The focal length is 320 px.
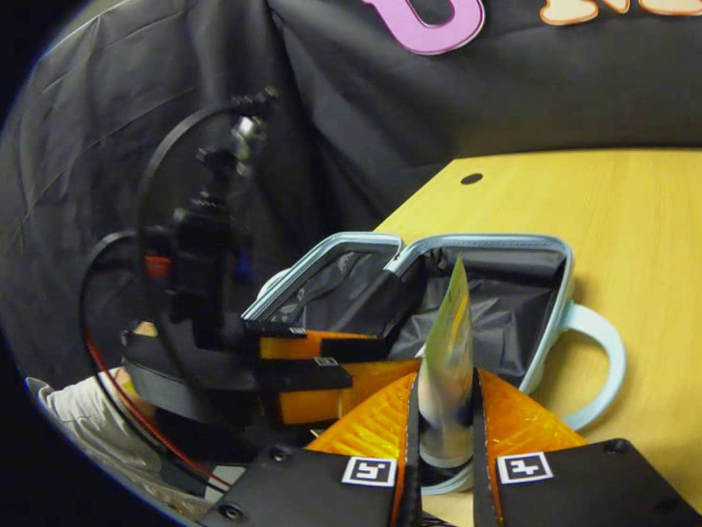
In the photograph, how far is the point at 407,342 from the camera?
0.40 metres

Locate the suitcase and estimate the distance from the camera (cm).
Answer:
[564, 289], 25.7 cm

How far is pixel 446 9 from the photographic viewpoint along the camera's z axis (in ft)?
1.39

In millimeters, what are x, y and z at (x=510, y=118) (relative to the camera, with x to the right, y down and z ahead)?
(339, -373, 549)

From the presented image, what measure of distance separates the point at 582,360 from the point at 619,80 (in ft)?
1.92

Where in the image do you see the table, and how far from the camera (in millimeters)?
(694,270), 195 millimeters

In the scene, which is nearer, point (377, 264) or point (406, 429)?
point (406, 429)

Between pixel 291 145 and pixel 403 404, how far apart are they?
0.90m

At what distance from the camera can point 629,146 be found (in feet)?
1.32

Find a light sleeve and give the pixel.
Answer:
(74,394)

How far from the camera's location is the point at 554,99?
44.2 centimetres

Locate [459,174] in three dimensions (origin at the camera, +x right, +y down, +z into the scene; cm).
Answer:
(27.0, -25.9, 71.7)

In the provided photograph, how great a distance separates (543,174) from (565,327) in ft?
1.45

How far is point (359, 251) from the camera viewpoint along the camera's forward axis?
24.39 inches

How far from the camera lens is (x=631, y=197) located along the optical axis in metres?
0.34

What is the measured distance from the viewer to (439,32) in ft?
1.57

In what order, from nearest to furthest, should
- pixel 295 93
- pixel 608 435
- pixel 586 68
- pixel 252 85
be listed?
1. pixel 608 435
2. pixel 586 68
3. pixel 252 85
4. pixel 295 93

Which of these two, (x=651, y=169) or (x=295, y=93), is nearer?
(x=651, y=169)

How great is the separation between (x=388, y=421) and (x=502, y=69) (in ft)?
2.31

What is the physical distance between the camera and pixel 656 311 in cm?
21.1
